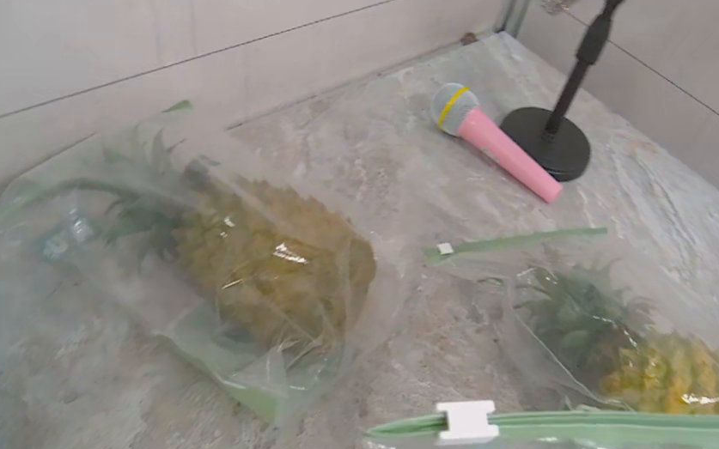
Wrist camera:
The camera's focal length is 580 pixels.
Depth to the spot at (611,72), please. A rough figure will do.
0.83 metres
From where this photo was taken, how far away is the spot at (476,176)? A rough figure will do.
0.65 metres
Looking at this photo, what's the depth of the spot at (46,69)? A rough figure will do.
0.50 metres
